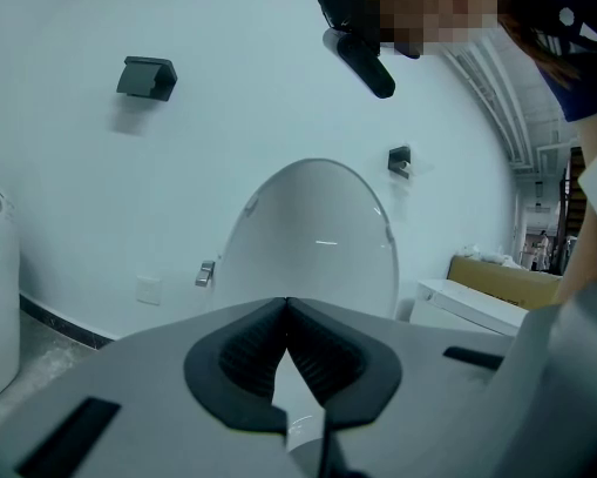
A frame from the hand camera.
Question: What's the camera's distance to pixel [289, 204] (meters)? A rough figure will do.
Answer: 0.32 m.

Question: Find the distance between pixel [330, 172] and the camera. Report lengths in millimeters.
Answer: 353 mm.

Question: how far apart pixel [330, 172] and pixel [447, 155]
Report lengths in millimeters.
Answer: 1353 mm.

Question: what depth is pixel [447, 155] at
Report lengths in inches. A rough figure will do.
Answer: 41 in.

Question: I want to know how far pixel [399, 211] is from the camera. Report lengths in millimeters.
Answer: 880 mm.

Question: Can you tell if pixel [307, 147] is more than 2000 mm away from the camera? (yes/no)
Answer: No.

